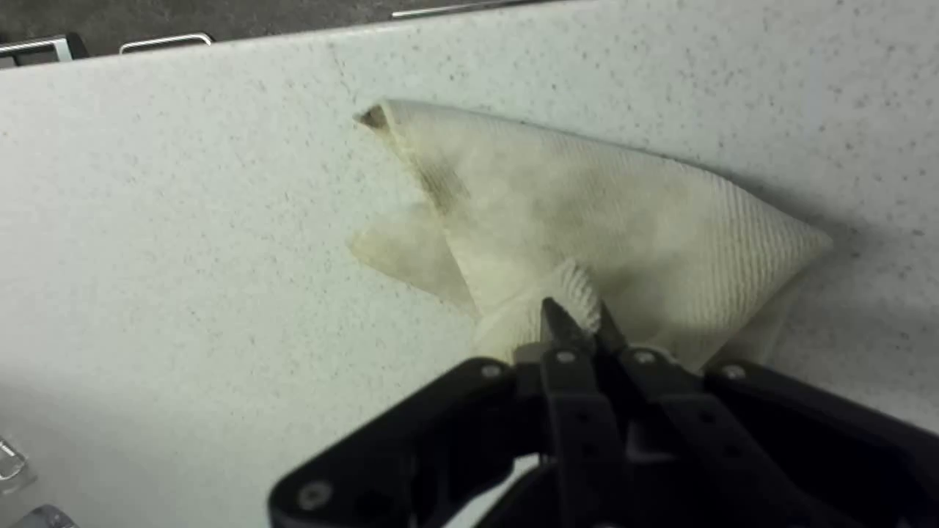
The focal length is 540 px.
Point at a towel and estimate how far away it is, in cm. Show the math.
Location: (565, 217)
Opposite edges: (390, 214), (792, 300)
Span in pixels = sqrt((792 - 390)**2 + (300 - 214)**2) = 411 px
Real span ~ 17.9 cm
Distance from the camera = focal length * real span / span in pixels = 540 * 17.9 / 411 = 23.5 cm
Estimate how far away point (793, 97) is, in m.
0.187
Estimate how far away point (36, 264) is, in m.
0.417
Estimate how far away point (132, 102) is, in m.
0.311
